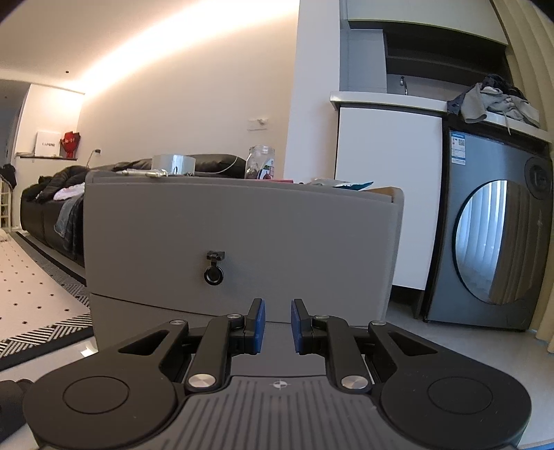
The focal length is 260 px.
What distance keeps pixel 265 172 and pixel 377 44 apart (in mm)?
1423

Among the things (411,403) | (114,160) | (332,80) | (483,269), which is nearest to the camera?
(411,403)

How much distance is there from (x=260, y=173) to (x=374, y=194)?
12.76 inches

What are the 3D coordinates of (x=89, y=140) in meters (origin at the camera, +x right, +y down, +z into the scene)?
(-2.765, -1.553, 2.813)

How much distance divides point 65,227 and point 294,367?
137.4cm

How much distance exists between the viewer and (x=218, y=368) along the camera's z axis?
2.43 inches

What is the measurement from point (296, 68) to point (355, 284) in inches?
52.35

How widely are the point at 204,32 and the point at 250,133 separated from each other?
1.394m

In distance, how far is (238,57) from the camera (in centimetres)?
177.5

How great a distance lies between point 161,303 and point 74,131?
15.627 ft

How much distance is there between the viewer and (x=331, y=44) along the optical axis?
1.063 meters

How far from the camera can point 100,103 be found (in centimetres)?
264.4

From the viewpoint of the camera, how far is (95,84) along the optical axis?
269.4 cm

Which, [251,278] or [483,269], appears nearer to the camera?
[251,278]

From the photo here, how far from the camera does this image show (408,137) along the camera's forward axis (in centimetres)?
91.0

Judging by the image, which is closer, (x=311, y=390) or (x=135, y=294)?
(x=311, y=390)

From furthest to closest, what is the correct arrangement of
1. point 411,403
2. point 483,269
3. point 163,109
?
point 163,109
point 483,269
point 411,403

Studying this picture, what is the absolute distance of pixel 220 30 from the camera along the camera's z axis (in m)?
1.784

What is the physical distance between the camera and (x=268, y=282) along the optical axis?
11.60 inches

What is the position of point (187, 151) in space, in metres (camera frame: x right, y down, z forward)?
(-0.798, -0.835, 2.079)

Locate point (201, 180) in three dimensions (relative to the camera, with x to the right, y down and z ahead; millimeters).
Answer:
(-91, -78, 291)

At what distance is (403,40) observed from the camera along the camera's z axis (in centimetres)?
116.5

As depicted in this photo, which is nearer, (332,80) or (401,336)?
(401,336)
